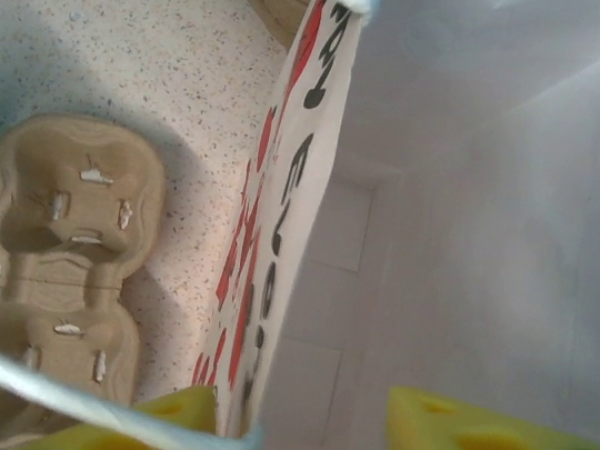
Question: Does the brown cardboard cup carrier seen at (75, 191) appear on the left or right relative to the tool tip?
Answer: left

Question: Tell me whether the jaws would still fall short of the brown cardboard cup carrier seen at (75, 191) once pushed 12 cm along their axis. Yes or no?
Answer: Yes.

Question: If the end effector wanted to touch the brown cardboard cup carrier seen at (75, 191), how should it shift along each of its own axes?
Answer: Left by 16.2 cm, down by 3.1 cm, forward by 22.9 cm.

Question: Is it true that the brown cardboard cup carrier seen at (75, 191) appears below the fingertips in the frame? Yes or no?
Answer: No.

